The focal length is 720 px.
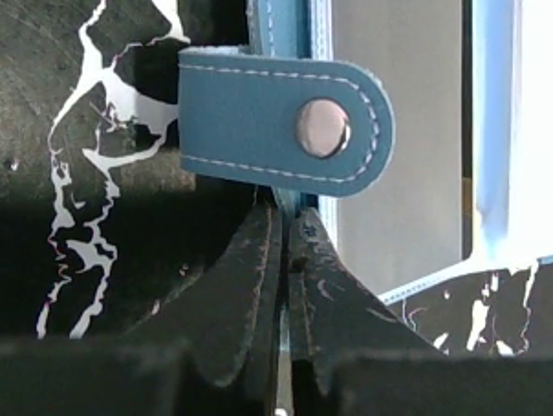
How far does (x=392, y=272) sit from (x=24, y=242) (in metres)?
0.081

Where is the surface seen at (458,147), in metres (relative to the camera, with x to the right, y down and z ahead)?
(0.046, -0.015, 0.179)

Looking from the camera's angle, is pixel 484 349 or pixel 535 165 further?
pixel 484 349

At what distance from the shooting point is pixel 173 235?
5.78 inches

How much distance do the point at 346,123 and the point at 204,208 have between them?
0.043 metres

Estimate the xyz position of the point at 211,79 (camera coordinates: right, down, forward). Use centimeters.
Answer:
(-1.2, -2.3, 12.6)

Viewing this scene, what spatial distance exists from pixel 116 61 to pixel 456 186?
0.300 ft

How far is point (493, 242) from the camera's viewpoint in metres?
0.192

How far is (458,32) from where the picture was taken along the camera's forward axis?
0.565 feet

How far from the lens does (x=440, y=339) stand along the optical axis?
0.201 m

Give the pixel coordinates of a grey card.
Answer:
(396, 94)

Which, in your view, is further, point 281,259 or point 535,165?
point 535,165

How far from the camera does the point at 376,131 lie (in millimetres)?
118

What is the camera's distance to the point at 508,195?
0.187m

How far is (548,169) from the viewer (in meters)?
0.191

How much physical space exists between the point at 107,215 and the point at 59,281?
15 millimetres

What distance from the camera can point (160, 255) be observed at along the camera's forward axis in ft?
0.479

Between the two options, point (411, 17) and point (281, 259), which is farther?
point (411, 17)
